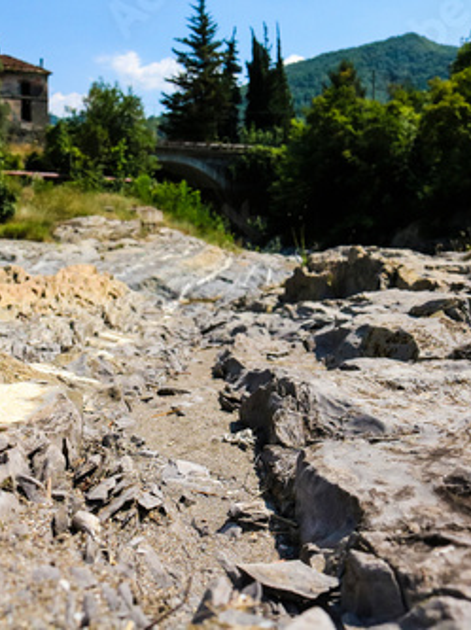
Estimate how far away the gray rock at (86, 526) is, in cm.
184.1
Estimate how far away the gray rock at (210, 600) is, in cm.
137.1
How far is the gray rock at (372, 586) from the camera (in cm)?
138.0
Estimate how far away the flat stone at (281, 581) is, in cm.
156.6
